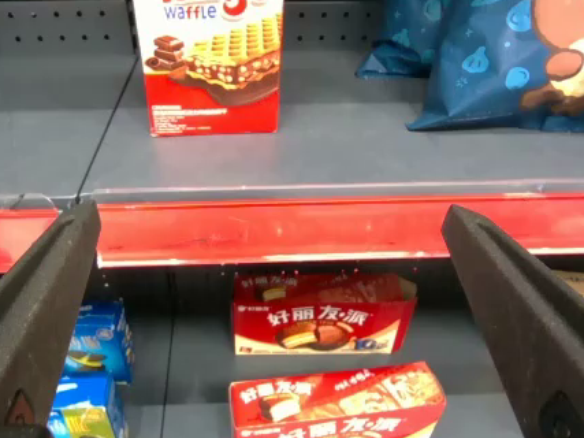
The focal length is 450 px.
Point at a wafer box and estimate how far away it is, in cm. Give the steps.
Location: (209, 25)
Edge pixels: (141, 60), (281, 60)
Size in the image = 281 - 141 = 140 px
Real size ~ 10.2 cm
Distance from the camera = focal length * real size / size in the image = 450 * 10.2 / 140 = 32.8 cm
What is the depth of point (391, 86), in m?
0.429
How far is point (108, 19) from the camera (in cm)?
50.3
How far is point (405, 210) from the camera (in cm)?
28.7
